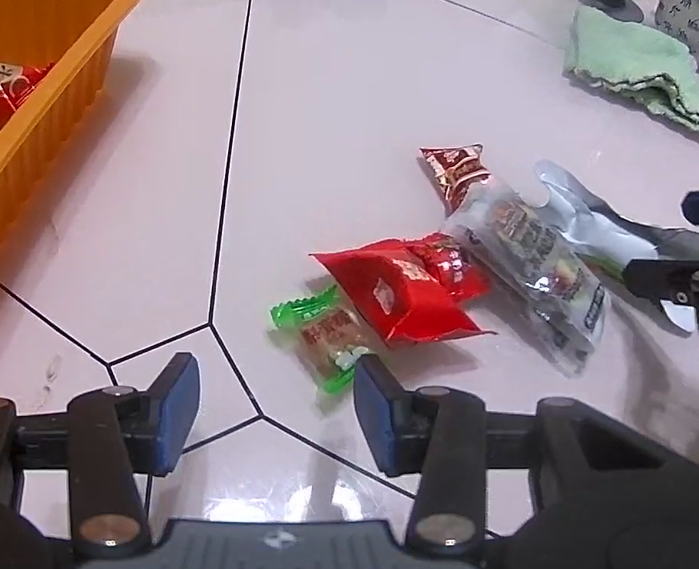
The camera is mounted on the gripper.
Looking at this photo, what's the depth of point [18, 21]?
Roughly 27.6 centimetres.
Compute the depth of point [283, 99] in camera coordinates.
Roughly 31.4 centimetres.
If you measured straight from point [694, 351] to point [283, 99] with a ruler, what would you get?
Roughly 26.5 centimetres.
